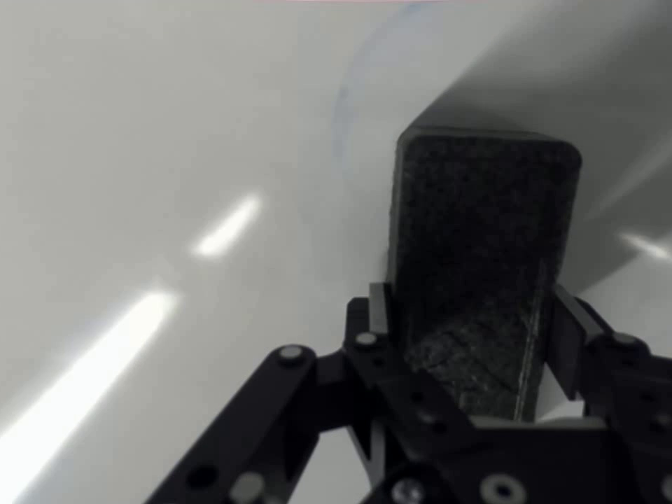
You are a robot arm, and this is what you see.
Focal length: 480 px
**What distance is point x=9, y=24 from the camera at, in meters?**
0.151 m

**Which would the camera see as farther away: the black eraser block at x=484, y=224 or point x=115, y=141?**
point x=115, y=141

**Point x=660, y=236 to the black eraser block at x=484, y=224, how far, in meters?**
0.072 m

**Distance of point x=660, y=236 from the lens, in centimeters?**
15.8 cm

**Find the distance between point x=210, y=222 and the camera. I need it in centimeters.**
16.7 cm

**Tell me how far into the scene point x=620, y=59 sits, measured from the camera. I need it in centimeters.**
14.1 cm

